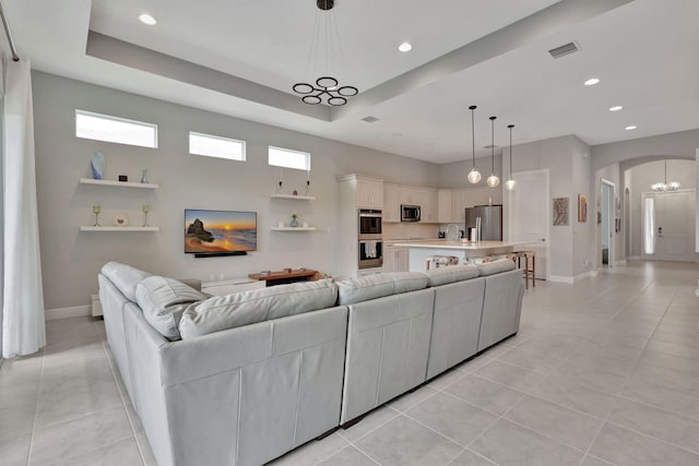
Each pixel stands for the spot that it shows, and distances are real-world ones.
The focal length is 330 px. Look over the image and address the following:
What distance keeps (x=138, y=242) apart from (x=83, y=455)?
3.58m

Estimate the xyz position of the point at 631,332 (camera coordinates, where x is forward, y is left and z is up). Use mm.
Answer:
(3645, -3105, -1093)

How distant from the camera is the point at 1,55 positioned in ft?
9.44

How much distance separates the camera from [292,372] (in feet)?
5.41

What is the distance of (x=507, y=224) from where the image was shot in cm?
786

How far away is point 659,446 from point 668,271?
9.43 metres

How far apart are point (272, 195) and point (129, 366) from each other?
4245 mm

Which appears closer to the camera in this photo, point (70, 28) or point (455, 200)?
point (70, 28)

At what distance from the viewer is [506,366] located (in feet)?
9.21

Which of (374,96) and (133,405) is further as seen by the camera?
(374,96)

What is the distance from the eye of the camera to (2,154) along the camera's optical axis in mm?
2980

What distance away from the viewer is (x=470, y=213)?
28.2 ft

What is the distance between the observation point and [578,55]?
11.9 feet

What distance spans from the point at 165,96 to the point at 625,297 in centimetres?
778

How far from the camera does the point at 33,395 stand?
7.70 ft

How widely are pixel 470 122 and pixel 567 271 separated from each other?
3849mm

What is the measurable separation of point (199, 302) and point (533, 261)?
6791 mm

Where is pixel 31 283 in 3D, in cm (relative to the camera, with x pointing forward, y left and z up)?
(310, 298, -47)

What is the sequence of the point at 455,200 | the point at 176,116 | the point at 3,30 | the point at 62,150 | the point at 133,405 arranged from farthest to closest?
the point at 455,200 > the point at 176,116 > the point at 62,150 > the point at 3,30 > the point at 133,405

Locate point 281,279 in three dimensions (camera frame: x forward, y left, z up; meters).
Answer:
(5.80, 1.19, -0.82)

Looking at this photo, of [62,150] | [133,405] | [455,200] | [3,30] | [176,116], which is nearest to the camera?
[133,405]

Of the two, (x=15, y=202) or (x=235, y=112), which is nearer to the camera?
(x=15, y=202)

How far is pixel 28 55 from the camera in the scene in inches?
144
